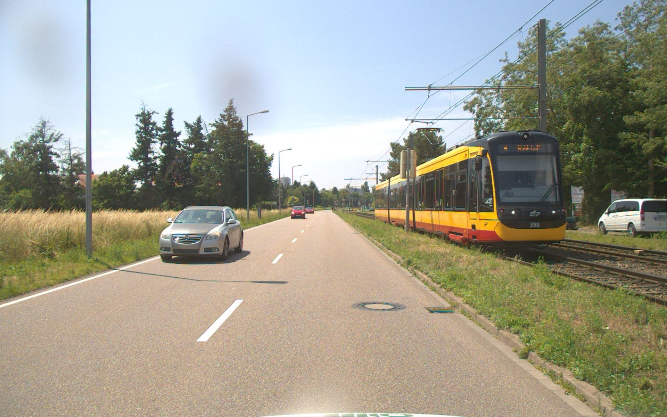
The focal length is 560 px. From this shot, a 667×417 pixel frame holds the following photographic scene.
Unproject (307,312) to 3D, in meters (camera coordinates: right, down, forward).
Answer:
(-0.47, 1.53, 8.43)

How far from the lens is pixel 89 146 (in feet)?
46.5

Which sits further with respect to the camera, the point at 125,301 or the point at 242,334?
the point at 125,301

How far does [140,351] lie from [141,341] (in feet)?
1.54

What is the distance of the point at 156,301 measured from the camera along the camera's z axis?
9.15m

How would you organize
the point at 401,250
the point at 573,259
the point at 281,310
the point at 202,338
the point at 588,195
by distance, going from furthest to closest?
1. the point at 588,195
2. the point at 401,250
3. the point at 573,259
4. the point at 281,310
5. the point at 202,338

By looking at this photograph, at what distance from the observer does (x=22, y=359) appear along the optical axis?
5.63 metres

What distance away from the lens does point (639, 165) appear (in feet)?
114

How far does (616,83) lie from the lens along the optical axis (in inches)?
1477

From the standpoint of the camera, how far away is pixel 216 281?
1167 cm

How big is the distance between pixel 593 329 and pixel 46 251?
42.2 feet

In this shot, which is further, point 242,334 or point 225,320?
point 225,320

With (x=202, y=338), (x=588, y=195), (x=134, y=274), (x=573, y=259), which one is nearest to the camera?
(x=202, y=338)

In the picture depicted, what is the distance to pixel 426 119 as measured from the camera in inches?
1187

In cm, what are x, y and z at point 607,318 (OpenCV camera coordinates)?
(302, 121, 631)

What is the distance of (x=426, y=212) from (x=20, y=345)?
20393 mm

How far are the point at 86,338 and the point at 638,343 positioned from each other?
19.2ft

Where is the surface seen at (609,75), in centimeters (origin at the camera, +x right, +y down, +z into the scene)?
(1666, -763, 3459)

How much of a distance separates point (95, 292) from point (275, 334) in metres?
4.89

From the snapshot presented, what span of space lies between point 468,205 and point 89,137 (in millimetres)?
11244

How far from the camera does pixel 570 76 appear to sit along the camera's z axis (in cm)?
3525

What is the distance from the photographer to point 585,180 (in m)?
38.7

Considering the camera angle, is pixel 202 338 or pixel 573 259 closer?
pixel 202 338
